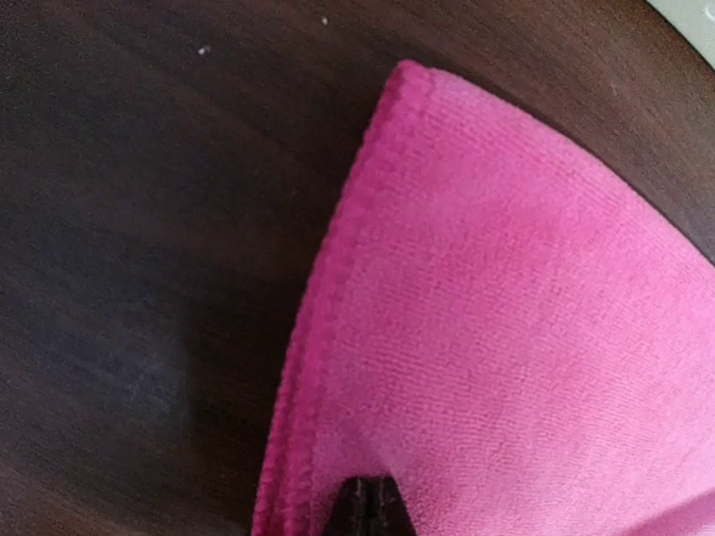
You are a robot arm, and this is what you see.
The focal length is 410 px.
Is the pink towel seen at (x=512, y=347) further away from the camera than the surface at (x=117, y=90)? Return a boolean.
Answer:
True
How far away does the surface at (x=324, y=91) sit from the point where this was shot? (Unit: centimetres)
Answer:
7.9 centimetres.
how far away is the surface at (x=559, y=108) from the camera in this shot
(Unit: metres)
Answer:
0.089 metres.
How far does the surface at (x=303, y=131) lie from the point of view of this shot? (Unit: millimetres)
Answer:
80 millimetres.
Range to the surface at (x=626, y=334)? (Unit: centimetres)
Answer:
10.0 centimetres.
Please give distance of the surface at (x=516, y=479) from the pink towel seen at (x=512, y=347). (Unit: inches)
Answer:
1.6 inches.
